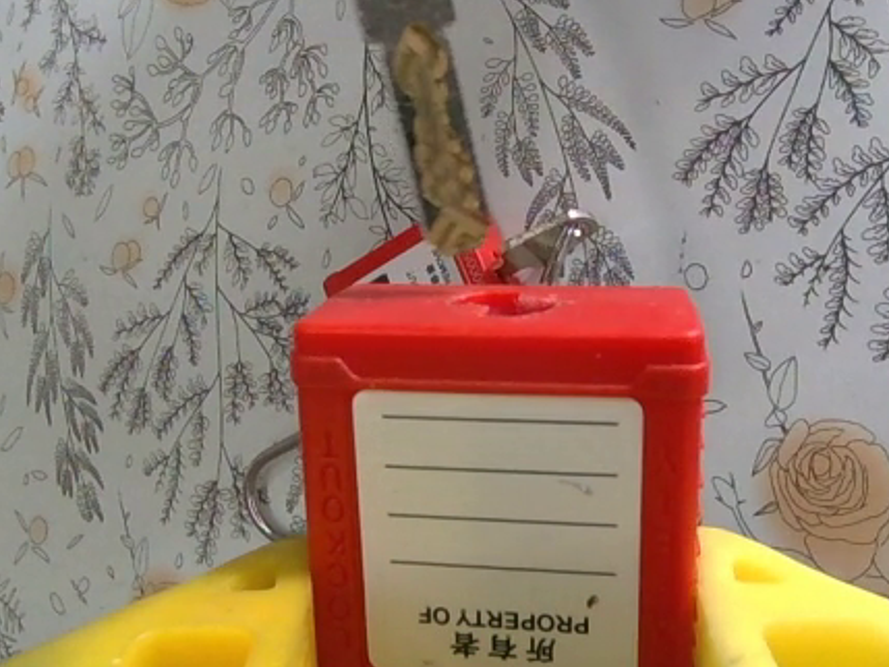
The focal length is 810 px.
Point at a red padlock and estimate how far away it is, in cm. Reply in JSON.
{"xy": [500, 436], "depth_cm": 7.3}
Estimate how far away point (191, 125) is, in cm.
26.7
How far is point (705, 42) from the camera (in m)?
0.199
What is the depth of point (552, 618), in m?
0.076
